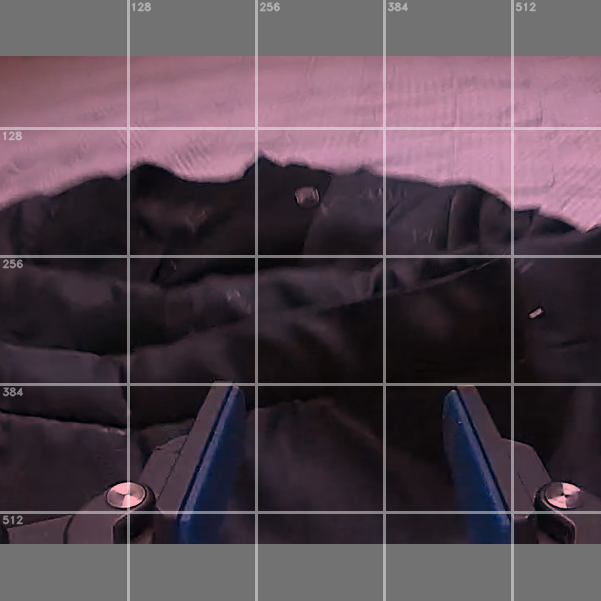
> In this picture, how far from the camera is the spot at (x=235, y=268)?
Roughly 30.9 centimeters
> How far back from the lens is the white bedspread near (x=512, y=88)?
Roughly 39.9 centimeters
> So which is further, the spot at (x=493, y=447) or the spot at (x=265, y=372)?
The spot at (x=265, y=372)
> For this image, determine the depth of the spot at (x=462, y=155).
Roughly 35.7 centimeters
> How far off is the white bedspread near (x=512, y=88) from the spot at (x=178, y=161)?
Roughly 30.0 centimeters
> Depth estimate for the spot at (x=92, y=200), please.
Roughly 36.7 centimeters
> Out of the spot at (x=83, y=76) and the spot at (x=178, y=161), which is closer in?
The spot at (x=178, y=161)
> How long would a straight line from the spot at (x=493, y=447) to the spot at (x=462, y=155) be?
Roughly 31.0 centimeters
